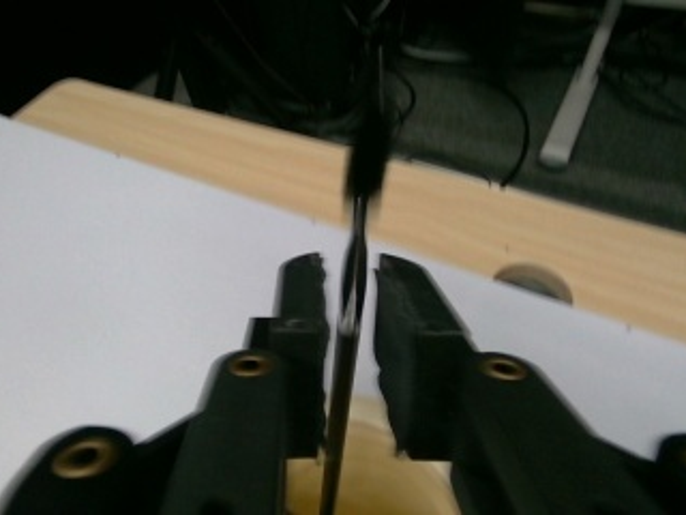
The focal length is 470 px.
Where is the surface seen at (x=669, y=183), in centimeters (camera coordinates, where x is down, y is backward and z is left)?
(-18.3, -122.1, -80.4)

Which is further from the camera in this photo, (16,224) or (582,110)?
(582,110)

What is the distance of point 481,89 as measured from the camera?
1.50 metres

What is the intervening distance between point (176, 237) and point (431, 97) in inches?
52.29

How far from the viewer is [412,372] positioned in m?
0.08

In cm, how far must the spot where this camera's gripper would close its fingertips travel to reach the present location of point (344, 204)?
25.9

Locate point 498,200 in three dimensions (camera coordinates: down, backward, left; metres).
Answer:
(-0.042, -0.358, -0.115)

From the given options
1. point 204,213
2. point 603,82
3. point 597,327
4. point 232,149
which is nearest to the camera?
point 597,327

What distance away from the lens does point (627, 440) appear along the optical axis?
23.4 cm

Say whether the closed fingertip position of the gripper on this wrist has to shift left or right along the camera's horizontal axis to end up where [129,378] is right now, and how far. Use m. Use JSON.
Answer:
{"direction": "left", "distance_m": 0.127}

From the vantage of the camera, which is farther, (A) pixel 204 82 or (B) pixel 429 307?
(A) pixel 204 82

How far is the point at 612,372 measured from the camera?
254 mm

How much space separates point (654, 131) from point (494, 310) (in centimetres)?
133.7

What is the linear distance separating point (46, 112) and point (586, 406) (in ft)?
1.83

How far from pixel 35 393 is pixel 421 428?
0.928 ft

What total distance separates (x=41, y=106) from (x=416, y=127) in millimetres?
1111

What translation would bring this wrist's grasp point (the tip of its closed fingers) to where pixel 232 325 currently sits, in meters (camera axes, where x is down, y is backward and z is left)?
(0.036, -0.174, 0.068)

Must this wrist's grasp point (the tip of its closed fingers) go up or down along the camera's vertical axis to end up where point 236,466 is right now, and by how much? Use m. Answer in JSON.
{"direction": "down", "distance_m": 0.017}

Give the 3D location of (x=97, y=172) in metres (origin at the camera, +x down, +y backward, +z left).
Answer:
(-0.073, -0.383, 0.211)

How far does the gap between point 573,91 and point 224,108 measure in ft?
3.41

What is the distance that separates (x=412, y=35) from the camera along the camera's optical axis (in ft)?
5.30

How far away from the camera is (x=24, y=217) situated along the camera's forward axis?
0.36 metres

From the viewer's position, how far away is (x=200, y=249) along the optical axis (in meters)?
0.33

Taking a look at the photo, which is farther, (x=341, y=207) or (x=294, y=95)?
(x=294, y=95)

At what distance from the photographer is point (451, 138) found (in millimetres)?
1385

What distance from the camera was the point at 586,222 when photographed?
0.34m

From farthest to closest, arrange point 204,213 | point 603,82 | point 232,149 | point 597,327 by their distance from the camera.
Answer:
point 603,82 > point 232,149 > point 204,213 > point 597,327
